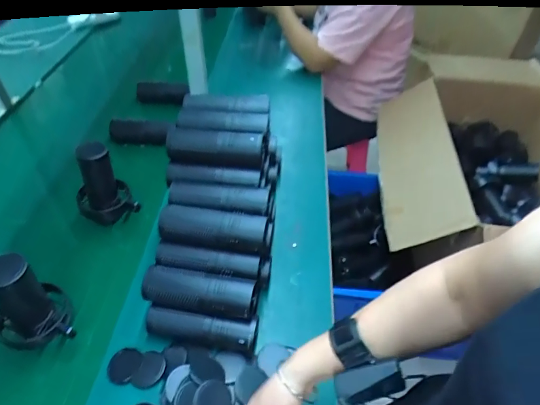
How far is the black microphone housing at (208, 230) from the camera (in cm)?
60.5
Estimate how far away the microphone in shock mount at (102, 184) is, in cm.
73.3
